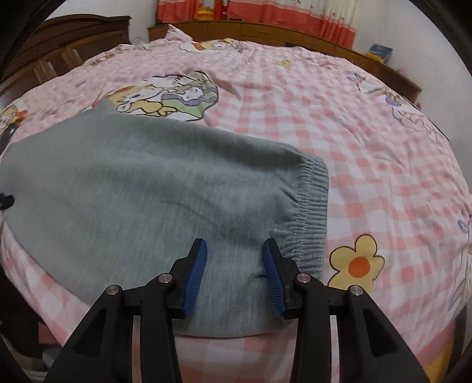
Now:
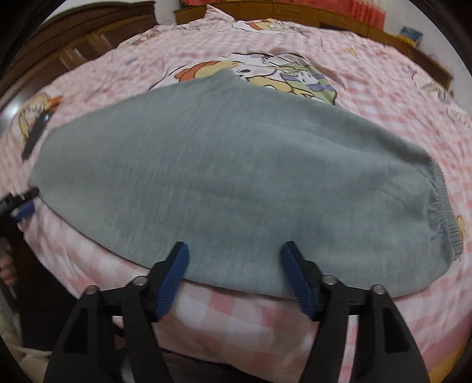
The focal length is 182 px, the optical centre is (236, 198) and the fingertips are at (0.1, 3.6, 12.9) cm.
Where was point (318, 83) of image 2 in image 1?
[200, 97]
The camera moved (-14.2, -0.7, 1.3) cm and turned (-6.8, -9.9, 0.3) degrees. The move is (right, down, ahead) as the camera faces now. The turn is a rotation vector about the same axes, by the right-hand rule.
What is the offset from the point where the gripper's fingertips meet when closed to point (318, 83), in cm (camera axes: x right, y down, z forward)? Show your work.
In image 1: (200, 97)
Lens distortion: too large to triangulate
Depth by eye: about 22.0 cm
Right of the camera: about 12.7 cm
Down from the camera: about -17.9 cm
From the fingertips = (right, down, depth) - fingertips = (12.7, -17.9, 22.0) - (0.1, 3.6, 12.9) = (12.6, -21.5, 9.1) cm
Would closing now pinch that exact spot? no
